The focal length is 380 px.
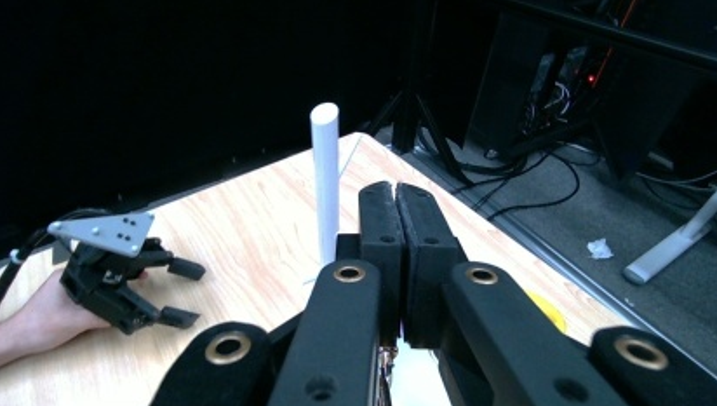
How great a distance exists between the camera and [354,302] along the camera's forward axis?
0.07 m

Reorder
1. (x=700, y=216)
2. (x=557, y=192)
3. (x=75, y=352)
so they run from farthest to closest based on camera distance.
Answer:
(x=557, y=192), (x=700, y=216), (x=75, y=352)

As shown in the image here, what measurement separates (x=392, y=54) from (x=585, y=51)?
88.7cm

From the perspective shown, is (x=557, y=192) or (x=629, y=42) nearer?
(x=629, y=42)

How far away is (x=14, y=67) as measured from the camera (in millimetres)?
843

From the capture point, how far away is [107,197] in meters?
1.14

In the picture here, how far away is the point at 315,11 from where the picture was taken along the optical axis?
1.19 meters

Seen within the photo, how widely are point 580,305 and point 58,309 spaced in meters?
0.57

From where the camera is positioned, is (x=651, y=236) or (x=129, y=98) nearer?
(x=129, y=98)

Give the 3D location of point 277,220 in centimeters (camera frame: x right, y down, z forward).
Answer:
(-11.8, 2.5, 55.6)

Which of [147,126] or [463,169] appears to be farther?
[463,169]

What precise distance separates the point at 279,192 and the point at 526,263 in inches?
14.79

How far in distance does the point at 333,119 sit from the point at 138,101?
3.254 feet

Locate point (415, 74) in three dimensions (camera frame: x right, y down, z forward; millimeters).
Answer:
(222, -506, 1480)

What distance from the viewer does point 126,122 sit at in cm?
104.9

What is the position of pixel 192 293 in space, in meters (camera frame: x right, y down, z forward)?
(-0.203, 0.110, 0.462)

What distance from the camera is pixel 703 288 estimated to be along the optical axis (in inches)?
49.45

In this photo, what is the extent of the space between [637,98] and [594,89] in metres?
0.37

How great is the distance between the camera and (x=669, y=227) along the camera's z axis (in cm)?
146.2

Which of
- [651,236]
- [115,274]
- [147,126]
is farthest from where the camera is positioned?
[651,236]

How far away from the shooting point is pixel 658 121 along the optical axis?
1.24m

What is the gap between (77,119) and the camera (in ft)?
3.19

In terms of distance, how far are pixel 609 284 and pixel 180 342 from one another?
1351 millimetres
